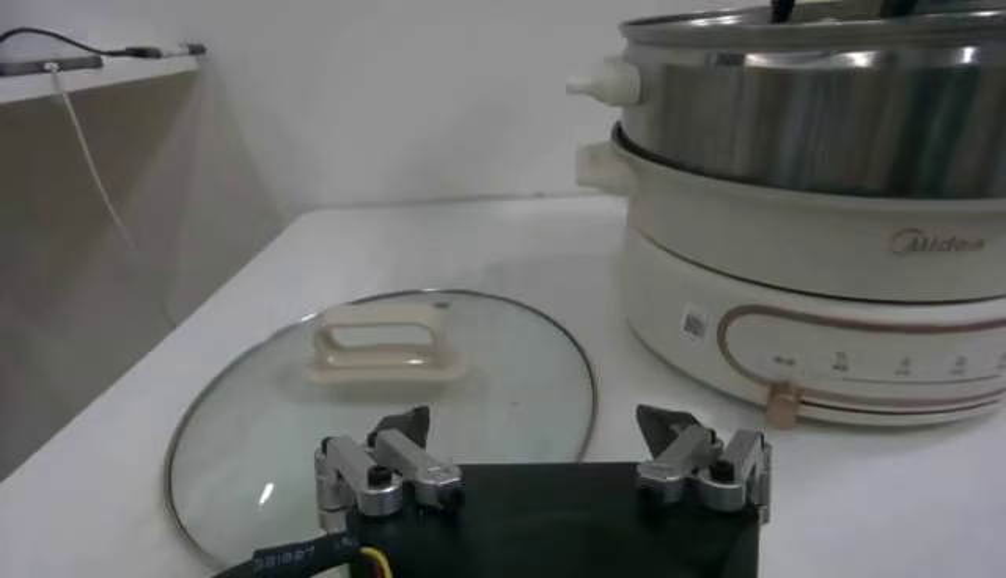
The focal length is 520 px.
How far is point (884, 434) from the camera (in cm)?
30.4
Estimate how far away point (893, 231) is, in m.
0.239
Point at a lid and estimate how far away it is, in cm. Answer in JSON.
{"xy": [459, 352], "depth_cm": 35.6}
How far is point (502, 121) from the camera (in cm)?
66.4
